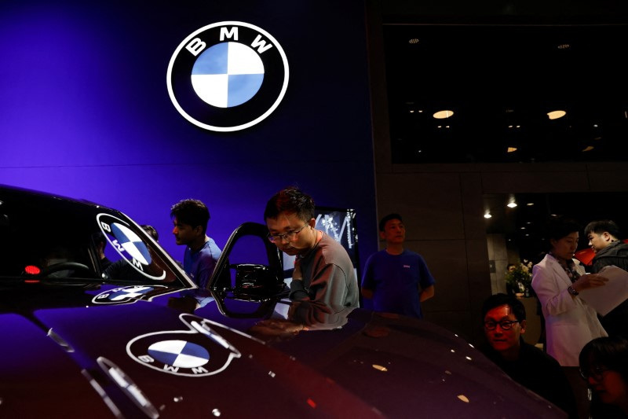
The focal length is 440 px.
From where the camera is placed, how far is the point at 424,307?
18.8 ft

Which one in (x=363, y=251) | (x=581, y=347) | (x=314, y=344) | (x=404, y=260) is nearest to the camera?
(x=314, y=344)

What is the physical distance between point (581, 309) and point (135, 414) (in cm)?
316

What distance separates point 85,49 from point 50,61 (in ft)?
1.39

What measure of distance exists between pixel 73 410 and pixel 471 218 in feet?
19.5

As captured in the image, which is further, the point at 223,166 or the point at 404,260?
the point at 223,166

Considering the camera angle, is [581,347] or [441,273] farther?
[441,273]

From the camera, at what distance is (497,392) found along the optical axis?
2.93ft

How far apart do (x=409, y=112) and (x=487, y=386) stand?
6272mm

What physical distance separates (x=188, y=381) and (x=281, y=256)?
11.1 ft

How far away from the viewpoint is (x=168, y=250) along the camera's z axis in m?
4.77

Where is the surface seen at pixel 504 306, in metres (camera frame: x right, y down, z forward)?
(1.02, 0.52, 2.34)

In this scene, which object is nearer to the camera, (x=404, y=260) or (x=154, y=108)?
(x=404, y=260)

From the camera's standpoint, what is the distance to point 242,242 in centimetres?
480

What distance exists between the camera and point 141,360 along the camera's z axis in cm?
70

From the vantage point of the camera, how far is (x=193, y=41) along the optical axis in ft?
17.3

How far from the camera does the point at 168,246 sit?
476cm

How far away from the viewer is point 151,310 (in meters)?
1.00

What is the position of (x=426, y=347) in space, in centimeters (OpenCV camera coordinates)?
(28, 34, 108)

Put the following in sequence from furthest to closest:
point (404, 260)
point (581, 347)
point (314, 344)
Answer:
point (404, 260) > point (581, 347) > point (314, 344)

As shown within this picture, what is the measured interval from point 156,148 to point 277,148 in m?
1.38

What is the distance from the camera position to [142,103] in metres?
5.13

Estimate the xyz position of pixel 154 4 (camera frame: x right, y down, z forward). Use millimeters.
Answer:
(-1975, -2533, 5391)
